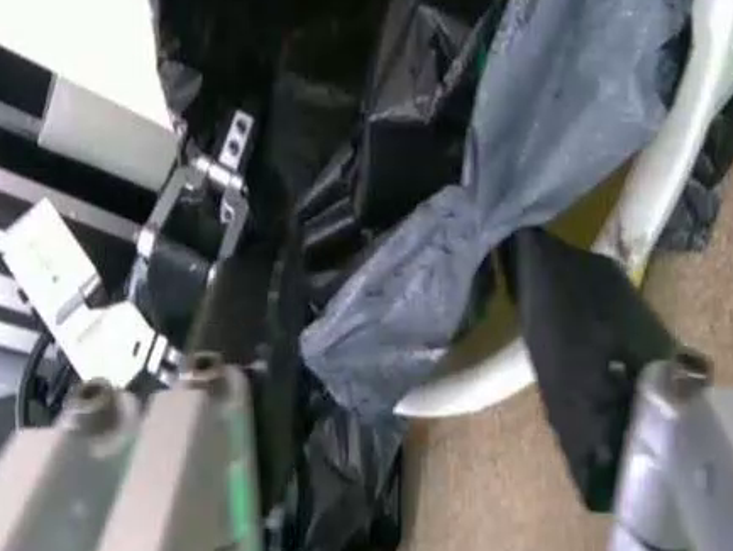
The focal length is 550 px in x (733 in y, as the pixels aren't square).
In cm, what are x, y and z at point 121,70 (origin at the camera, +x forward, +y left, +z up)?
(62.3, 28.6, 17.9)

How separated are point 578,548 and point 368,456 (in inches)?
9.64

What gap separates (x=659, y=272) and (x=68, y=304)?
47.5 cm

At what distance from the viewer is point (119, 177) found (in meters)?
1.048

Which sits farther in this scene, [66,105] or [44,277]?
[66,105]

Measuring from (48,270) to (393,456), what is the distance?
0.497 m

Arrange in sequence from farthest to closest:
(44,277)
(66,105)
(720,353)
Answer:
(66,105), (720,353), (44,277)

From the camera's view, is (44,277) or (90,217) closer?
(44,277)

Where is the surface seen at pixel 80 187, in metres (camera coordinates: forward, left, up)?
(1.091, 0.583, 0.134)

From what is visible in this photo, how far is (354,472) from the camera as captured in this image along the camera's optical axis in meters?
0.673

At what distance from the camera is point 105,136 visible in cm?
96.4

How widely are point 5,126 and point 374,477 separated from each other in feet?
3.305

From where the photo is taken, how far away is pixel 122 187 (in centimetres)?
109.7

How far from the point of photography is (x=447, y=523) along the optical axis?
0.640 meters

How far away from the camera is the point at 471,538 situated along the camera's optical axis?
60.9 cm

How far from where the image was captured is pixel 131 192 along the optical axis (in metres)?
1.098

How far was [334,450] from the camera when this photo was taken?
2.286 ft
